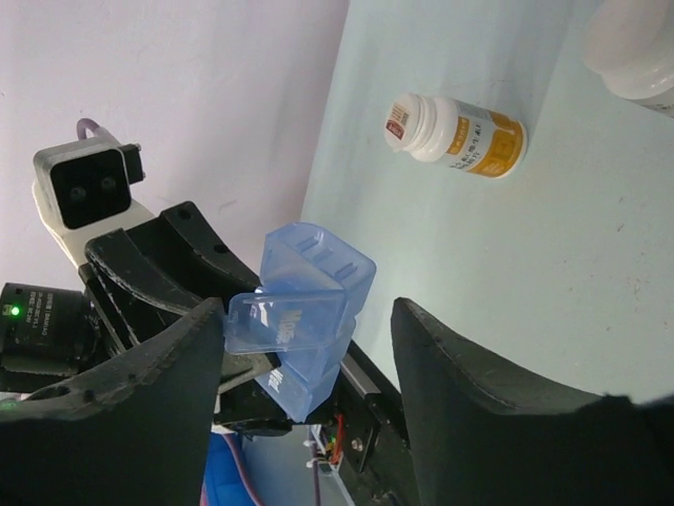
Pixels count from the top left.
Checking: how far is pixel (27, 187) from my camera right now (mm)? Roughly is fine. Just the number. Answer: 632
Checking: how far is pixel (390, 89) from my camera right now (mm)? Roughly is fine. Just the number. Answer: 554
Checking: how far is pixel (554, 31) from my camera right now (mm)? Roughly is fine. Just the number. Answer: 350
Checking: how far is pixel (197, 33) from my camera right now (mm)? Roughly is fine. Just the number. Answer: 657
Checking: how far is pixel (156, 370) from my camera right now (mm)? Roughly is fine. Just the number. Answer: 84
